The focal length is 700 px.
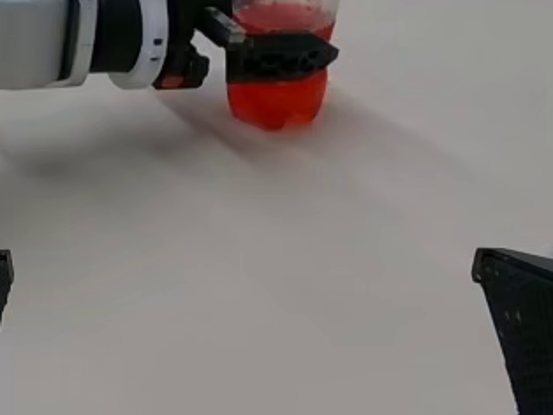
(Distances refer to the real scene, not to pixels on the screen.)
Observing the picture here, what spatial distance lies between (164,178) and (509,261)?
0.939 ft

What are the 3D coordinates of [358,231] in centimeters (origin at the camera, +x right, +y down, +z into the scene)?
(3.9, 1.2, 35.3)

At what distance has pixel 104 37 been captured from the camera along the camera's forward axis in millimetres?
329

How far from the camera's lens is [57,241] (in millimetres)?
320

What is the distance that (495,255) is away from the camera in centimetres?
10.5

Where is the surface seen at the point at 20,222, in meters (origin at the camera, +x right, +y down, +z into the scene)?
(-0.126, 0.008, 0.328)

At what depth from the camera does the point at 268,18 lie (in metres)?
0.372

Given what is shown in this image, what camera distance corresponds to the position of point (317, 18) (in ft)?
1.247

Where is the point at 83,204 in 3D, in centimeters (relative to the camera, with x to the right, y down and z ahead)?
(-9.8, -0.1, 34.5)

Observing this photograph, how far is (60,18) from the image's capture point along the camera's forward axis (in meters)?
0.312

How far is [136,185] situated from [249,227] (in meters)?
0.067

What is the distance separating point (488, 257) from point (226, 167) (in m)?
0.286

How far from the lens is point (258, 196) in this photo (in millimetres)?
368

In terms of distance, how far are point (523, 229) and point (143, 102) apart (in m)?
0.229

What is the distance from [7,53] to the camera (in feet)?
0.991

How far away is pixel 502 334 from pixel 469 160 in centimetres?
32.3

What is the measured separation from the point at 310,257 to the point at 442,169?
113 mm

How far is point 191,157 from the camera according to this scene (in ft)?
1.277
